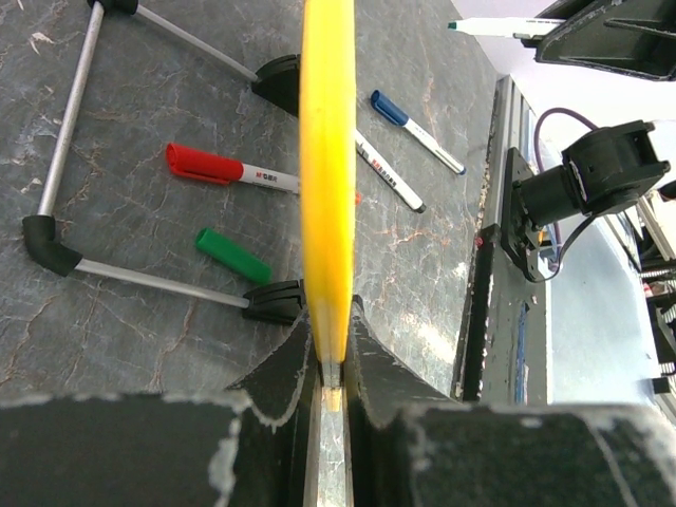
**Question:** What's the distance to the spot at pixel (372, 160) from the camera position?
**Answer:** About 14.3 inches

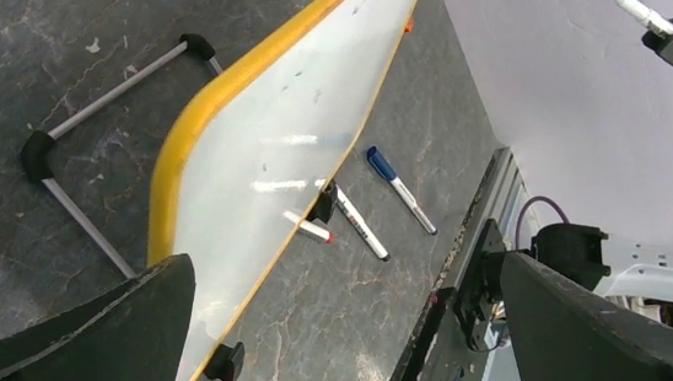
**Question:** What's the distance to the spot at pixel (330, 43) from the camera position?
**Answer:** About 8.3 inches

